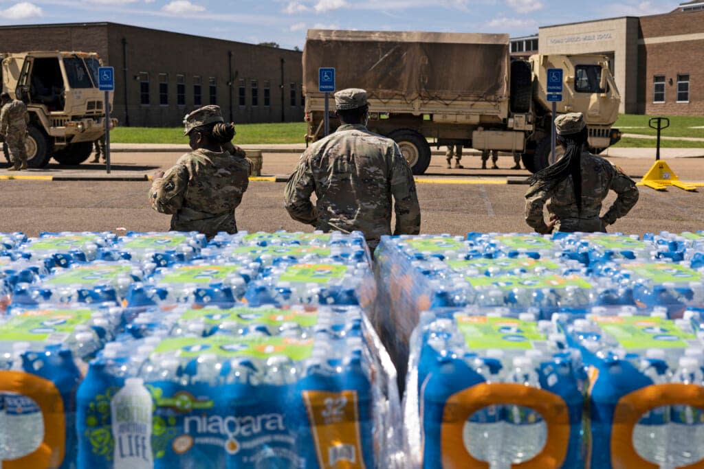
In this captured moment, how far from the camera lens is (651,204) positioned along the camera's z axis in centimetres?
1596

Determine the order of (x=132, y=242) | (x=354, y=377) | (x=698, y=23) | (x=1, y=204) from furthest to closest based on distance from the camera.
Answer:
(x=698, y=23)
(x=1, y=204)
(x=132, y=242)
(x=354, y=377)

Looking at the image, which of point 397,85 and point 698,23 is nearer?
point 397,85

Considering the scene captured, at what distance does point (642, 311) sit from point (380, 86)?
19.0 metres

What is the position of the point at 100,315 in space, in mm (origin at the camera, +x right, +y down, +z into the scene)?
(-690, 222, 2529)

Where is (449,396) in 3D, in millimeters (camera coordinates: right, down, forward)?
(225, 375, 2133)

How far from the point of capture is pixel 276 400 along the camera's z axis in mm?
2141

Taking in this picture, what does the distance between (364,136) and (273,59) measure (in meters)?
67.0

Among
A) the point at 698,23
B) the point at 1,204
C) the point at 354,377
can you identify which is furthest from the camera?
the point at 698,23

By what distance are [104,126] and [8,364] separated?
23.0m

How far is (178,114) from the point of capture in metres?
60.1

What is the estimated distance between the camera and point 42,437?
2.23 m

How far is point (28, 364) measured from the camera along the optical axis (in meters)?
2.20

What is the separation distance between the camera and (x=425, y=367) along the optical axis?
2.24 meters

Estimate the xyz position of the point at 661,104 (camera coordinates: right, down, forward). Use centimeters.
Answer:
(2429, -1019, 7244)

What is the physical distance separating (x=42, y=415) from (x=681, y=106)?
243 ft

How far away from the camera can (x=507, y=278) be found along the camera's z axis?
2.98 meters

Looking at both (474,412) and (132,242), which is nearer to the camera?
(474,412)

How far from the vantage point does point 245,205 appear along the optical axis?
15.6 meters

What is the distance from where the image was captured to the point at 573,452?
2.20m

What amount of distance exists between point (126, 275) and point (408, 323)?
95 cm

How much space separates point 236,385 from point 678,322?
47.4 inches

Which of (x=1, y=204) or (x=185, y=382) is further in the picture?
(x=1, y=204)
